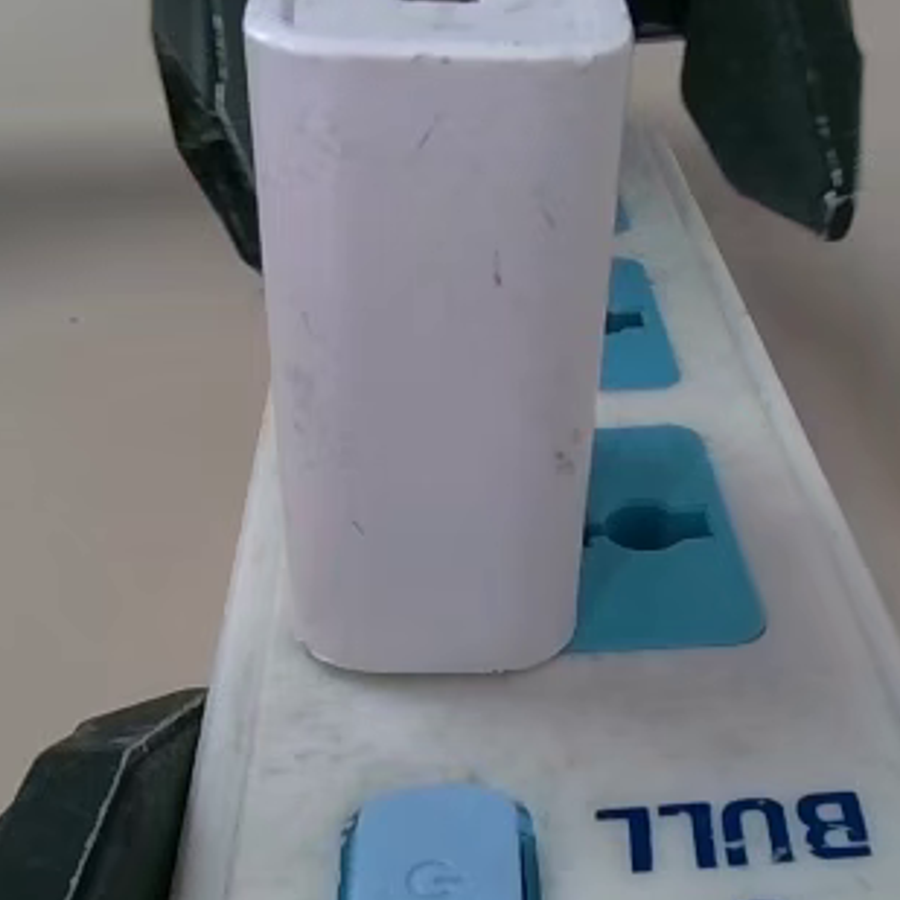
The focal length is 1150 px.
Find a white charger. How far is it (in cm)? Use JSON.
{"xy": [438, 62], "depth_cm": 6.6}
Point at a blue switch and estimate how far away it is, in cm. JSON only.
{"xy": [432, 892], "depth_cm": 7.2}
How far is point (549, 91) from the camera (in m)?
0.068
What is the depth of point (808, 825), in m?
0.079
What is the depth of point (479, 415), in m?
0.077
